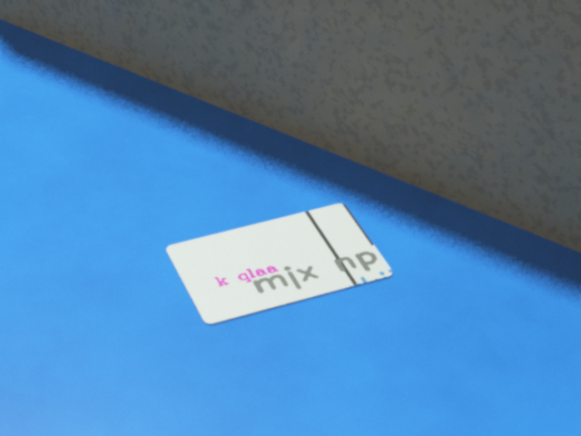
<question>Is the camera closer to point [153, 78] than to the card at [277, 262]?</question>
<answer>No.</answer>
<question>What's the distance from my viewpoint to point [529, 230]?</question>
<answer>63.7 centimeters.</answer>
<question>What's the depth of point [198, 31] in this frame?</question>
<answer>69.1 centimeters.</answer>
